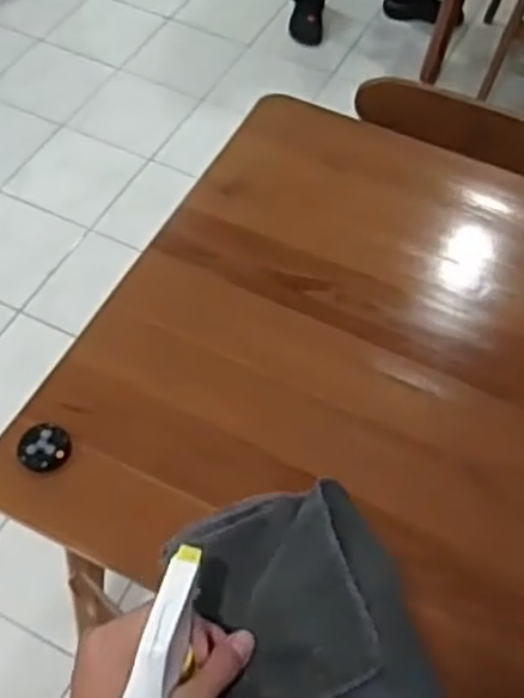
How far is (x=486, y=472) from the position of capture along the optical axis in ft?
2.913

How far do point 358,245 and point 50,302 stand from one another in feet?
3.308

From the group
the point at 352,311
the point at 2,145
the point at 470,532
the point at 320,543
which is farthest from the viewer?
the point at 2,145

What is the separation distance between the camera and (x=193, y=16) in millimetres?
2474

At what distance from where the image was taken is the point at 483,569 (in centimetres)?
87.5

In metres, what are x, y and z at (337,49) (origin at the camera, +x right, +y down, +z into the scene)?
(0.234, -0.926, 2.374)

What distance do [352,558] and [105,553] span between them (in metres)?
0.435

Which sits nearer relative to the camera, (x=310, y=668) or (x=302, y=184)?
(x=310, y=668)

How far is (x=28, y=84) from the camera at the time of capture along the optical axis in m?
2.240

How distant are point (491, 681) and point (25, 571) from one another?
1.080m

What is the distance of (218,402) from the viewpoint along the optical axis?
94.5 centimetres

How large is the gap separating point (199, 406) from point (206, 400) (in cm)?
1.1

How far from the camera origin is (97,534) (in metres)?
0.904

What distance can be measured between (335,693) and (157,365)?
1.765ft

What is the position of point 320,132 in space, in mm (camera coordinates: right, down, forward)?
(87, -324, 1152)

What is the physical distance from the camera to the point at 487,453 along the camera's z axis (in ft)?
2.915

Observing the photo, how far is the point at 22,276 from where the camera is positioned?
198.8 centimetres

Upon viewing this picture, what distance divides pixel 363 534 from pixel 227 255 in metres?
0.595

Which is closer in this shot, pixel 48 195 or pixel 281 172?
pixel 281 172

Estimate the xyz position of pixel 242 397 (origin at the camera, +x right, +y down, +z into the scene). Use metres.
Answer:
(-0.023, 0.057, 0.940)

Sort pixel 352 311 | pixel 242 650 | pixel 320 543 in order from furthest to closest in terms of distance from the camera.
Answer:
pixel 352 311 > pixel 320 543 > pixel 242 650

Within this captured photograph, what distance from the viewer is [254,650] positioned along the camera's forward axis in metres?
0.492

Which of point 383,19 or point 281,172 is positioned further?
point 383,19
